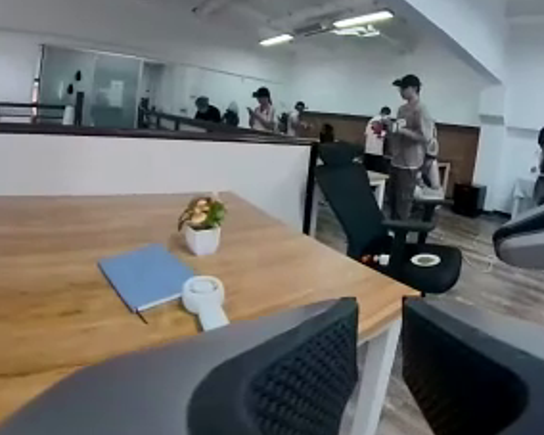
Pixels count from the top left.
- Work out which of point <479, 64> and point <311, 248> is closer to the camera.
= point <311, 248>
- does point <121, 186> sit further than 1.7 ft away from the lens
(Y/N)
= Y
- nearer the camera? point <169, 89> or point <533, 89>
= point <533, 89>
